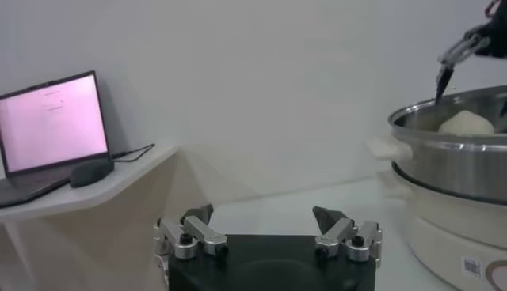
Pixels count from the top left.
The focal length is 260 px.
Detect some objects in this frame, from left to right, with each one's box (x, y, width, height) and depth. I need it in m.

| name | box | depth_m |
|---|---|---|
| laptop | [0, 71, 109, 137] | 0.725 |
| black computer mouse | [70, 159, 44, 28] | 0.520 |
| white electric steamer pot | [368, 86, 139, 205] | 0.295 |
| white steamed bun | [438, 111, 56, 24] | 0.411 |

